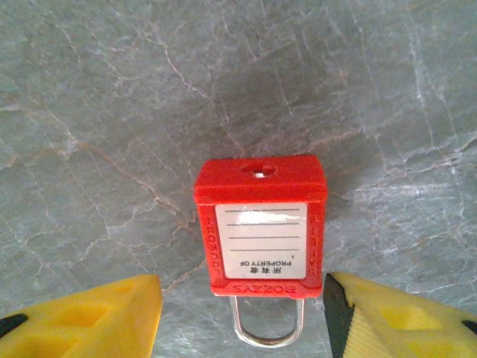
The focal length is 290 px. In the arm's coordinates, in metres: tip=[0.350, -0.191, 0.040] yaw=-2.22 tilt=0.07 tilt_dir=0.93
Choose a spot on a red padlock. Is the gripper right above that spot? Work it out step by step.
Red padlock: pixel (260, 227)
Spot straight below the gripper: (239, 276)
Offset right in the picture ≈ 0.006 m
Offset up in the picture ≈ 0.020 m
Picture right, in the arm's axes = (cos(yaw), sin(yaw)) = (cos(-2.22), sin(-2.22)) = (-0.605, -0.797)
Picture up, in the arm's axes = (-sin(yaw), cos(yaw)) = (0.797, -0.605)
Move = offset right × picture right + offset up × picture up = 0.006 × (-0.605, -0.797) + 0.020 × (0.797, -0.605) = (0.012, -0.017) m
New position = tip + move = (0.350, -0.191) + (0.012, -0.017) = (0.362, -0.208) m
Distance to move = √(0.012² + (-0.017)²) = 0.021 m
Lined up (within 0.02 m)? 0.021 ≥ 0.02, so no
